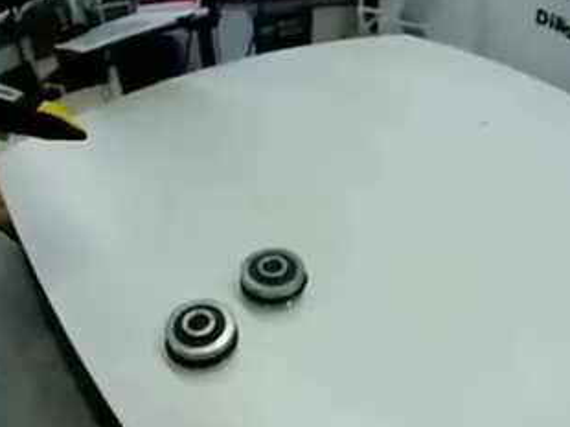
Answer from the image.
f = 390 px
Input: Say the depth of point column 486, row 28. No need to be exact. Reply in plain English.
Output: It's 73 in away.
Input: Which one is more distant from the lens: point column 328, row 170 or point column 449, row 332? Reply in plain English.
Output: Point column 328, row 170, by depth.
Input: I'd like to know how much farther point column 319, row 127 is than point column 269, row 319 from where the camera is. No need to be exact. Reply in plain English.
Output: Point column 319, row 127 sits 9 in further back.
